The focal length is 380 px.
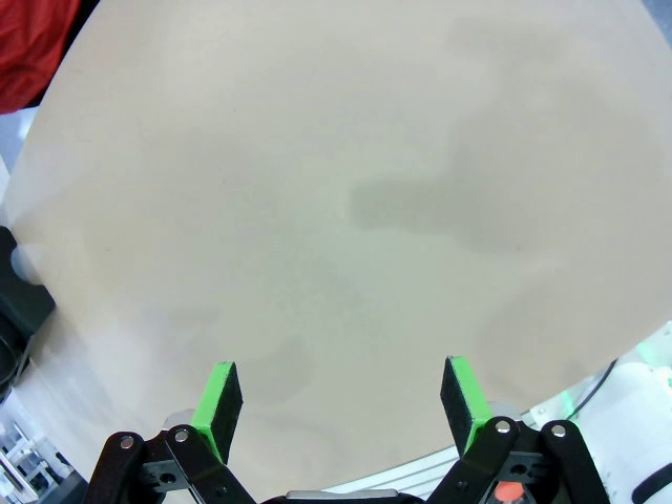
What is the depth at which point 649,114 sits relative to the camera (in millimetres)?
206

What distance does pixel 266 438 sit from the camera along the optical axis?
409mm

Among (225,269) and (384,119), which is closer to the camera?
(384,119)

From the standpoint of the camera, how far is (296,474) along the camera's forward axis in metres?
0.420

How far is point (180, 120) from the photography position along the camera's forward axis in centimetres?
30.4

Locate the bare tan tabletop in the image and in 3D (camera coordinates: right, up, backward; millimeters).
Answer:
(345, 190), at (7, 53, -291)

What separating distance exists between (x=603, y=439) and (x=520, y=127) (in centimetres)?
38.5

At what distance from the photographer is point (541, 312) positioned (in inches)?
11.13

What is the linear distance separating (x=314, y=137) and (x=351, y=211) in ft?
0.212

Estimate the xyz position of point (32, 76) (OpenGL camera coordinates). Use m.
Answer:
(-0.489, 0.294, -0.415)

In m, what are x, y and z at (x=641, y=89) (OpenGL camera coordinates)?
(0.233, 0.130, -0.202)

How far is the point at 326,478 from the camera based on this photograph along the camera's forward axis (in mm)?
410

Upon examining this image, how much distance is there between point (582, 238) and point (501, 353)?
119 mm

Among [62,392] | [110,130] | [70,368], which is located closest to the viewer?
[110,130]

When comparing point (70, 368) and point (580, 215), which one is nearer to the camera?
point (580, 215)

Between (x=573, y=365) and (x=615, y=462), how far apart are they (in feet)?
0.580

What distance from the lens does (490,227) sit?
27.2 centimetres

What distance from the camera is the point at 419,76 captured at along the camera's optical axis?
9.78 inches
